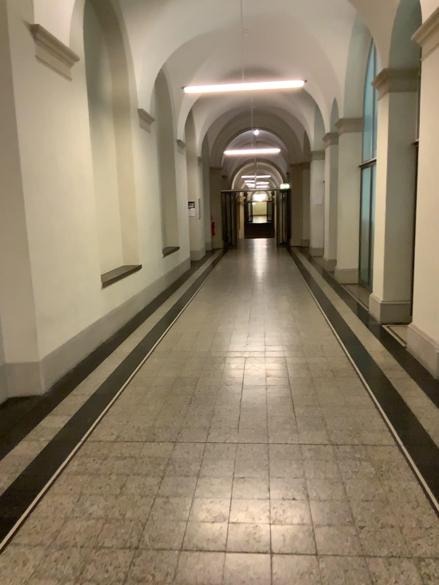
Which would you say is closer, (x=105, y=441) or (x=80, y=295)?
(x=105, y=441)

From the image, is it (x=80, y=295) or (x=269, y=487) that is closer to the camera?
(x=269, y=487)

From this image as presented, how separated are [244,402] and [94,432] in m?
1.16

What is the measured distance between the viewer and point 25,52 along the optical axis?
392cm

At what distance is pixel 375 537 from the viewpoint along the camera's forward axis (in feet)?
7.25

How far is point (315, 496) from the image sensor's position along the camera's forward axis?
2.53m

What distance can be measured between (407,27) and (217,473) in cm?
423

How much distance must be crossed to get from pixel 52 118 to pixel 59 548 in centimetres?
361

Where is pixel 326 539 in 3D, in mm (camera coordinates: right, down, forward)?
(496, 1158, 2203)

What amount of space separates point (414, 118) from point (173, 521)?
13.8 ft

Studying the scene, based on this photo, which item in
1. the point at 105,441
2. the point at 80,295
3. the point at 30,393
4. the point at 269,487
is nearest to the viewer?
the point at 269,487

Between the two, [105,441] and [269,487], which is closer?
[269,487]

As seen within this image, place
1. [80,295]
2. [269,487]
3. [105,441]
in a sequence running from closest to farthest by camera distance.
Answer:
[269,487] < [105,441] < [80,295]

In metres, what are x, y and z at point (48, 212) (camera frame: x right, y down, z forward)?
(-1.53, -0.66, 4.33)

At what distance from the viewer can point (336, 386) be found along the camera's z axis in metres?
4.03

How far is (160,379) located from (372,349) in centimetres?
219

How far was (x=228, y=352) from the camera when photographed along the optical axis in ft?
16.4

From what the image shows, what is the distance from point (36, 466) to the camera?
2.89 meters

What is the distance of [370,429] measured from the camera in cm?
325

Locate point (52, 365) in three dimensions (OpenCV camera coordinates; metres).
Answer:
(-1.50, 0.72, 4.36)

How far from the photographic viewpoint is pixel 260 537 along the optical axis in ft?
7.31

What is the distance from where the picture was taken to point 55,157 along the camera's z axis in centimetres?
445

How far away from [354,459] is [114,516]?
1.42m
